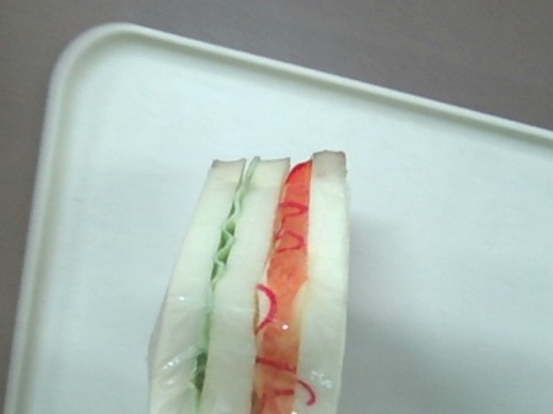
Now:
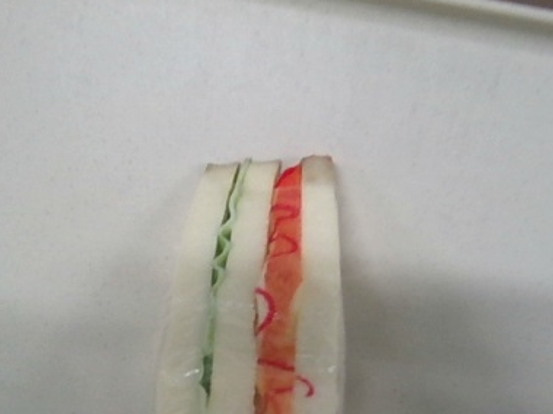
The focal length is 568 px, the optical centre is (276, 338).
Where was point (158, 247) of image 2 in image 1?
hidden
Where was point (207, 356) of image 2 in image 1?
moved
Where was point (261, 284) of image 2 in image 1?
moved
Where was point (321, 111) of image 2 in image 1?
[427, 199]
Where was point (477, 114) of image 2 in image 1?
[544, 210]
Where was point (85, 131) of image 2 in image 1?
hidden
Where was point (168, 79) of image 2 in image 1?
hidden
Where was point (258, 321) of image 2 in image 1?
moved
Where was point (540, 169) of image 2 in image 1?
out of view
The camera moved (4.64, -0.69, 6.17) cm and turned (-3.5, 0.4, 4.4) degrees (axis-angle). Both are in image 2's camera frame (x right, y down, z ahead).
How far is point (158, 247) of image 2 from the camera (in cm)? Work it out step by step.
Match in image 1: hidden, so can't triangulate
Estimated depth ≈ 21.3 cm
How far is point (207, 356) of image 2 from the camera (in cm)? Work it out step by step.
Match in image 1: it moved, so can't triangulate
Estimated depth ≈ 15.3 cm
